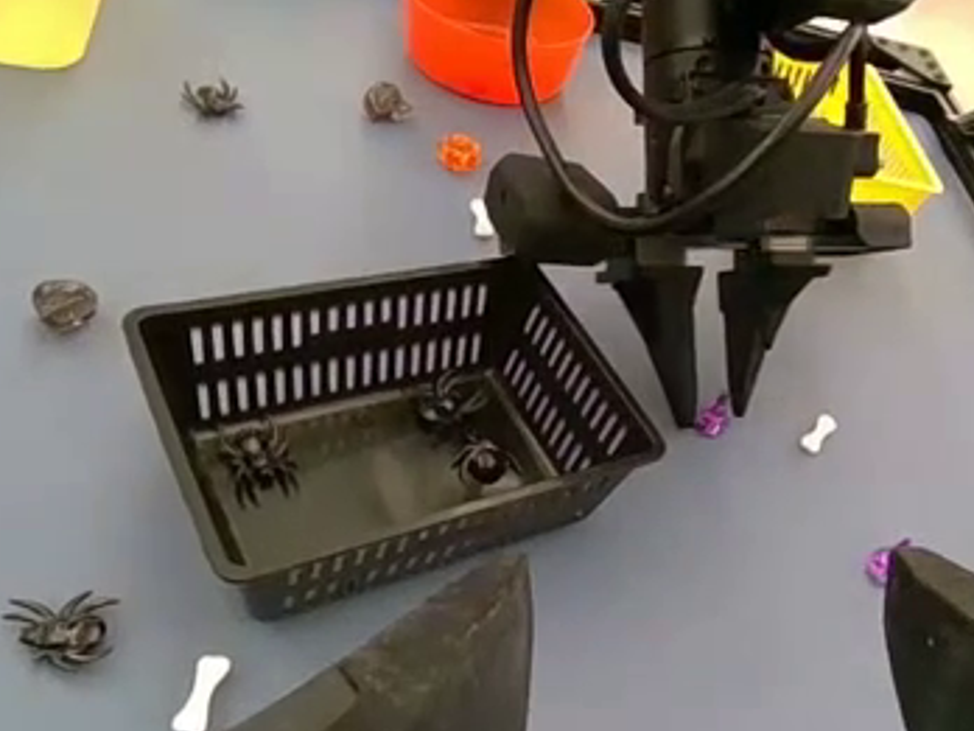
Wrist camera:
fingertips → the hat located at (709, 421)	312 mm
